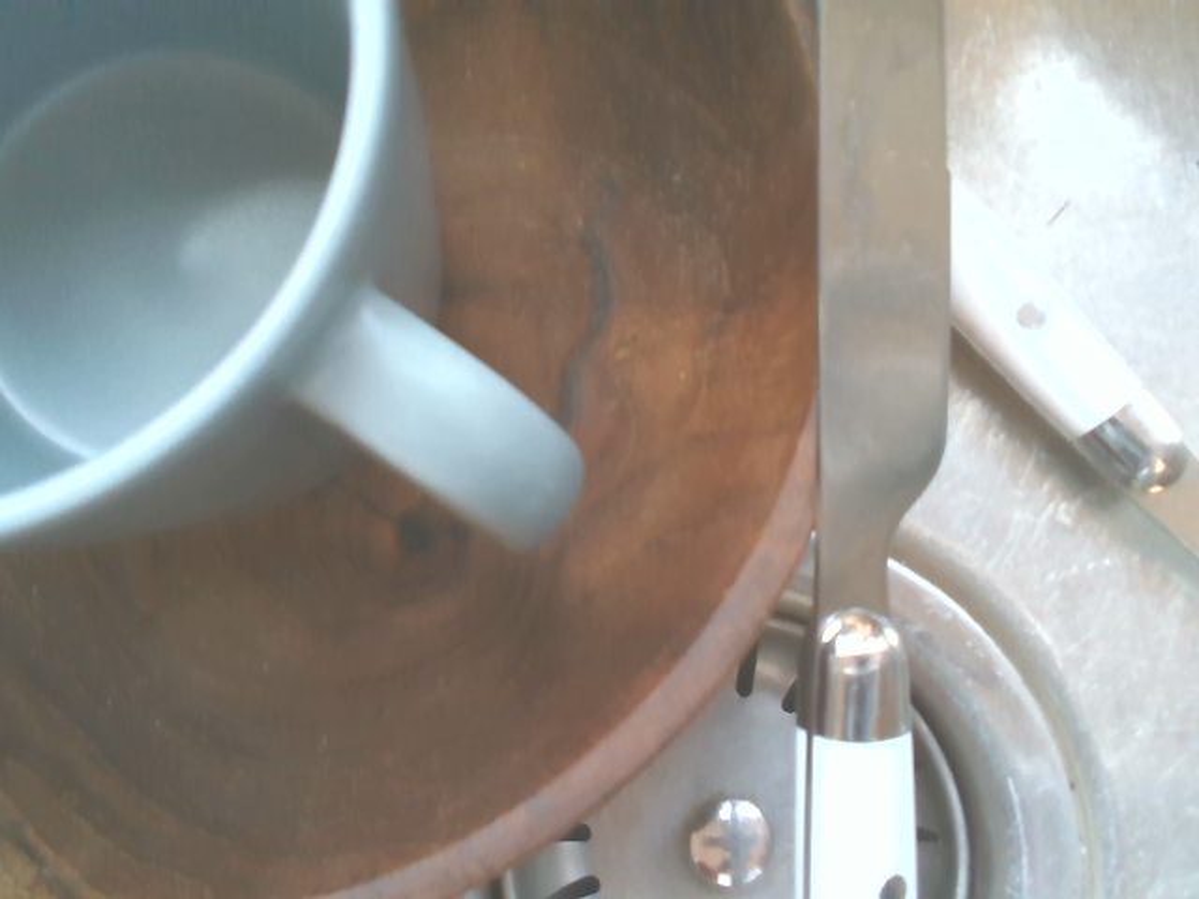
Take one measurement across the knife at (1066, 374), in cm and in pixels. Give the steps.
True size ≈ 1.6 cm
Endpoints: (1032, 406), (1105, 341)
Size in pixels = √((1105 - 1032)² + (406 - 341)²) = 98 px
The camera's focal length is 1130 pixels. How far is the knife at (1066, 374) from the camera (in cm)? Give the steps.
Depth = focal length × true size / size in pixels = 1130 × 1.6 / 98 = 18.4 cm
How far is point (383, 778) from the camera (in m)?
0.155
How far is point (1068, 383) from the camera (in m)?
0.186
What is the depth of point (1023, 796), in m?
0.184
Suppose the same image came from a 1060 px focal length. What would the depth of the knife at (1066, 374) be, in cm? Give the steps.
Depth = focal length × true size / size in pixels = 1060 × 1.6 / 98 = 17.3 cm
